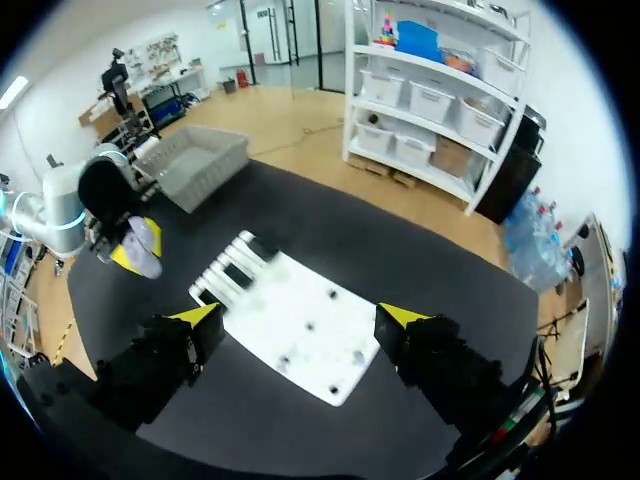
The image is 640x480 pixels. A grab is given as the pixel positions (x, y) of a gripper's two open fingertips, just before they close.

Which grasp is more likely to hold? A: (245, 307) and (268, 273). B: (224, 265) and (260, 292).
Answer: B

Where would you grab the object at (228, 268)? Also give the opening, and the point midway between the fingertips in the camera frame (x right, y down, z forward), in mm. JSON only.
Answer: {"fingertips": [[231, 288], [248, 269]], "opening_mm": 42, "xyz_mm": [-107, 73, 321]}

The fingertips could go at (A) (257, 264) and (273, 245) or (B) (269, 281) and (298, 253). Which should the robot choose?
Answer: A

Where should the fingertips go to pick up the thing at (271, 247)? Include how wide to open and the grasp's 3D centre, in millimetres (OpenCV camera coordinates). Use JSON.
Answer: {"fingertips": [[252, 269], [277, 239]], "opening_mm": 68, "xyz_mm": [-70, 34, 346]}

